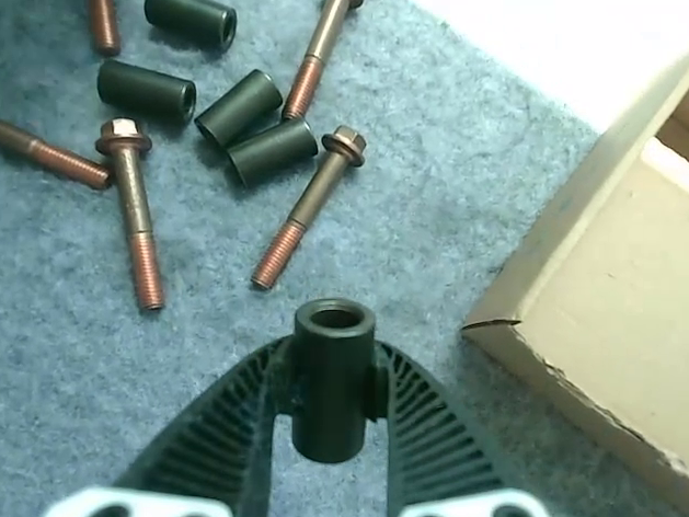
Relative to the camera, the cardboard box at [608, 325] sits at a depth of 21.2 centimetres.
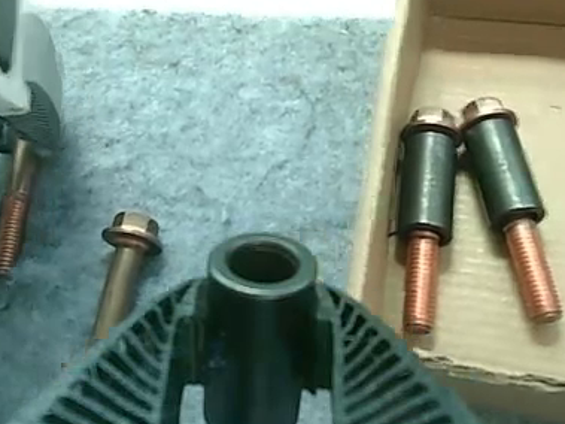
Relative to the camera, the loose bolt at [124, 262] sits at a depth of 22.3 centimetres.
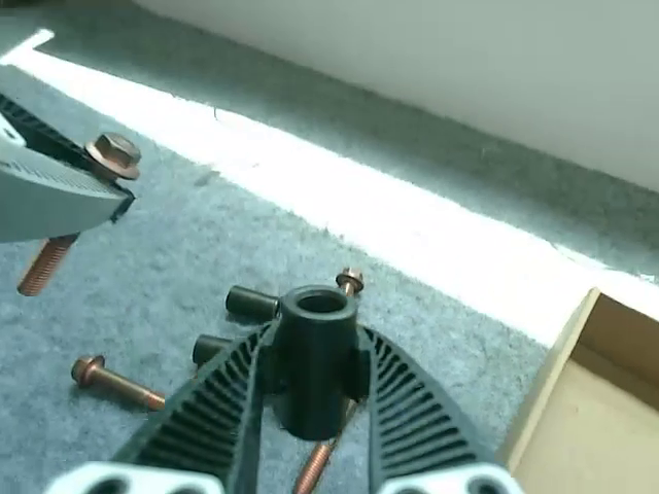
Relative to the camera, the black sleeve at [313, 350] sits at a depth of 11.2 centimetres.
